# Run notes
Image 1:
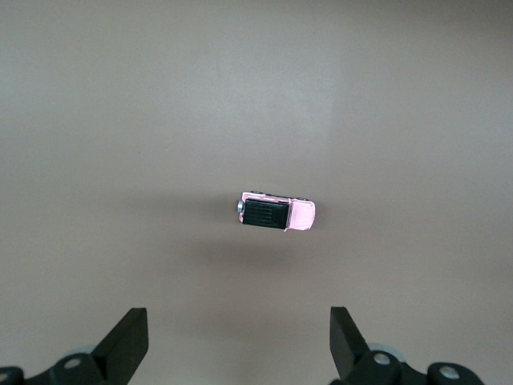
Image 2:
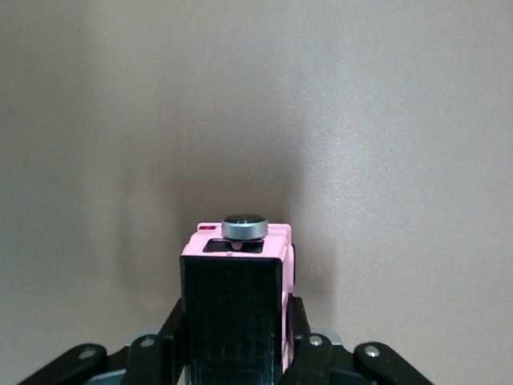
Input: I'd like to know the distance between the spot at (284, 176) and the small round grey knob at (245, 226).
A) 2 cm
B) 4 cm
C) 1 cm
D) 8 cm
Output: B
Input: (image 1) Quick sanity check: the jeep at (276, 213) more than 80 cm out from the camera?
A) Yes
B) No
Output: B
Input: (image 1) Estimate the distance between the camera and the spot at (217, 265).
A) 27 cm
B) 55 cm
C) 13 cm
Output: B
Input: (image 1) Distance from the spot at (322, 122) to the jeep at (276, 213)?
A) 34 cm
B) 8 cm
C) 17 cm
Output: C
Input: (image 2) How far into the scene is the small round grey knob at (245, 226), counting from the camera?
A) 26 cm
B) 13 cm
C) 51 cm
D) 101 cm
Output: B
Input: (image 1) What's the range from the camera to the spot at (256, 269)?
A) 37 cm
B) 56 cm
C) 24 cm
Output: B
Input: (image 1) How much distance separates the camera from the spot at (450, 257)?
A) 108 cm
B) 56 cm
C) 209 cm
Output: B
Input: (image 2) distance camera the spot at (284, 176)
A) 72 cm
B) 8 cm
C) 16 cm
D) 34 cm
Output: C
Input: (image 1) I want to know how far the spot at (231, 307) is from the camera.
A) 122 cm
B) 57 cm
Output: B
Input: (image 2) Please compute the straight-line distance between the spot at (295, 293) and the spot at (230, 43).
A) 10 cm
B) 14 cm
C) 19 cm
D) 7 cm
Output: B
